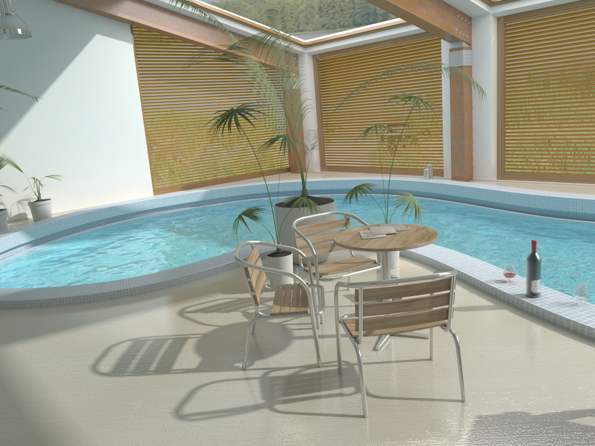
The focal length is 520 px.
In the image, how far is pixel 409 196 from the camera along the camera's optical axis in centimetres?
481

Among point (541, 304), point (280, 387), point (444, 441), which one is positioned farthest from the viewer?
point (541, 304)

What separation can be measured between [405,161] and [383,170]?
623 cm

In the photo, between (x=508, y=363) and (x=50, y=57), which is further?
(x=50, y=57)

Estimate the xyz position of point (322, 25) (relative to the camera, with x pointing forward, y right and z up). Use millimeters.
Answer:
(17937, 880, 6887)

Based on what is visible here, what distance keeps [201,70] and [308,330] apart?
1006 cm

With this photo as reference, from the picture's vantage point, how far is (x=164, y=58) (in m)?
11.9

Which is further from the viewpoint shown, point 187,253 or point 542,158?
point 542,158

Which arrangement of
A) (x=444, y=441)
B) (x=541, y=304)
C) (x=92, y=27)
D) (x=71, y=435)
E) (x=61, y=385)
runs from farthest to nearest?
1. (x=92, y=27)
2. (x=541, y=304)
3. (x=61, y=385)
4. (x=71, y=435)
5. (x=444, y=441)

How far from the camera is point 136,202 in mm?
10468

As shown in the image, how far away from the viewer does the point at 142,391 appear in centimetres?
313

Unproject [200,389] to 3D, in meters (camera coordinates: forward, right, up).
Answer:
(3.09, -0.58, -1.00)

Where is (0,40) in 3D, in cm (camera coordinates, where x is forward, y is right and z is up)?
(929, -536, 328)

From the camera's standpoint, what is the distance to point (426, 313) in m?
2.73

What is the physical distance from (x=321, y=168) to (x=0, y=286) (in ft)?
29.0

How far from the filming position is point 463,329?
362 centimetres

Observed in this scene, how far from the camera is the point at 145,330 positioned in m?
4.05

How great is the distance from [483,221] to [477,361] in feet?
16.6

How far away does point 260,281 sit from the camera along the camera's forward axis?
3.54m

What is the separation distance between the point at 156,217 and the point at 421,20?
6199 mm

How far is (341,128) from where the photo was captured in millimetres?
13308

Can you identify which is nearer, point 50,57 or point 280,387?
point 280,387

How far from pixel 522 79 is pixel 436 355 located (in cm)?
797
